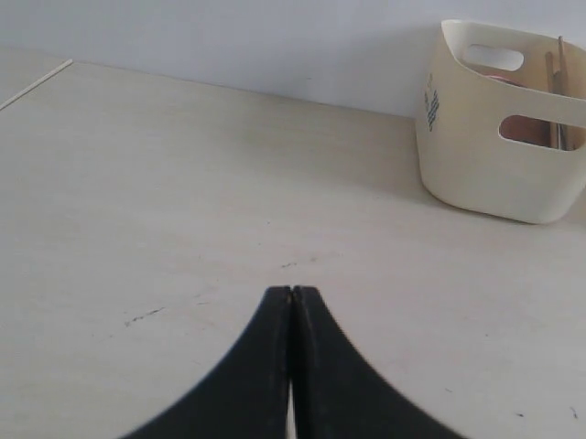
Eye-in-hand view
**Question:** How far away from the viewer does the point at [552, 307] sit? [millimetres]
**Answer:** Depth: 384 millimetres.

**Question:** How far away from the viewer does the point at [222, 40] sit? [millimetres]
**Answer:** Depth: 635 millimetres.

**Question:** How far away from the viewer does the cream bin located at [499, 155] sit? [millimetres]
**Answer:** Depth: 434 millimetres.

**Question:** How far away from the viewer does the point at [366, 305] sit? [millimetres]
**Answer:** Depth: 359 millimetres.

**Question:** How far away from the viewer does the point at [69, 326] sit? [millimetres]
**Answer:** Depth: 308 millimetres.

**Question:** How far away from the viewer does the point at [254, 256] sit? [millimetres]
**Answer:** Depth: 386 millimetres.

